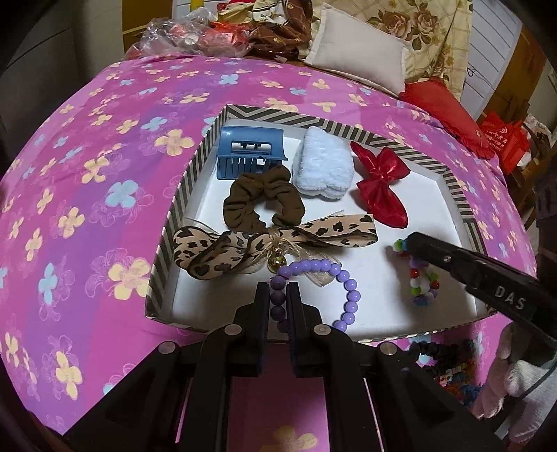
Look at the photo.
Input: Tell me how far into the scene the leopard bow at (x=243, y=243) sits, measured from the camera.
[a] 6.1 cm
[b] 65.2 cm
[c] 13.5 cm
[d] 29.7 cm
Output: c
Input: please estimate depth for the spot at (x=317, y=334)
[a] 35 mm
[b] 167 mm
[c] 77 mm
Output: c
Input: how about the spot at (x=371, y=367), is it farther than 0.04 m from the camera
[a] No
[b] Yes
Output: b
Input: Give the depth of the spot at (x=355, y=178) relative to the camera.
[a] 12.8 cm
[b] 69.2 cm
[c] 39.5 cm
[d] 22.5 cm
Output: d
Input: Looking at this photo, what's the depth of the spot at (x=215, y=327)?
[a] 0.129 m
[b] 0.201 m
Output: a
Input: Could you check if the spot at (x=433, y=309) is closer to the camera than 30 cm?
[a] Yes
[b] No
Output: a
